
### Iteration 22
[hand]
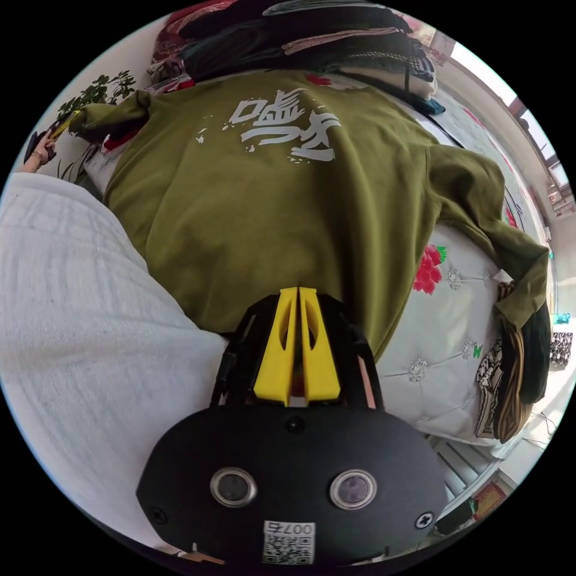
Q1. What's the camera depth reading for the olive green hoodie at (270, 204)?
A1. about 0.204 m

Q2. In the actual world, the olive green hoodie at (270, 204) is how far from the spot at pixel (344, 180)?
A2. about 0.103 m

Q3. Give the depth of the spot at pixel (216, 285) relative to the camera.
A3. about 0.201 m


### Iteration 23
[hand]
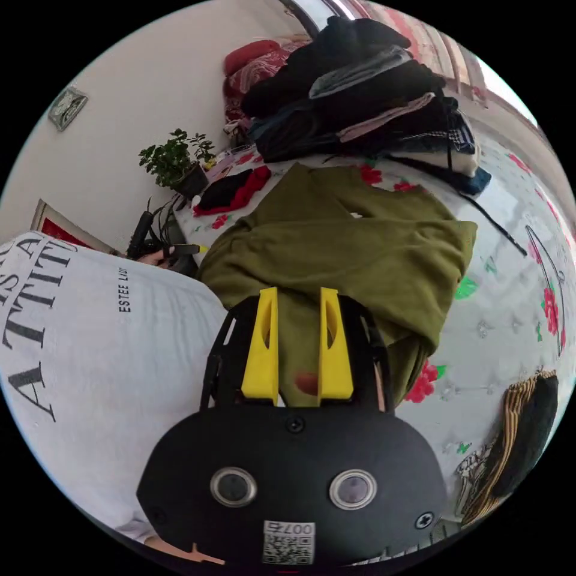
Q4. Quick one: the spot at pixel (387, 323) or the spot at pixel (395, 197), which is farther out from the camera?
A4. the spot at pixel (395, 197)

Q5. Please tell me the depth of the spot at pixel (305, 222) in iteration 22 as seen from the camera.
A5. about 0.202 m

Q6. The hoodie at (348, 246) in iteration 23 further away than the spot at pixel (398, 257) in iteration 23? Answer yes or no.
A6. yes

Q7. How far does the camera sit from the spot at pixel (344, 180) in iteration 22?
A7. about 0.181 m

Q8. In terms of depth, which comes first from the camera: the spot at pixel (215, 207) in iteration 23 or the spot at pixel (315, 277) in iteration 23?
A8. the spot at pixel (315, 277) in iteration 23

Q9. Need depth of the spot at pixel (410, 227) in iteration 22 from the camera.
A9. about 0.195 m

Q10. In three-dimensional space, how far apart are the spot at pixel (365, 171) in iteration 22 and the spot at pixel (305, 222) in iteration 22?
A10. about 0.122 m

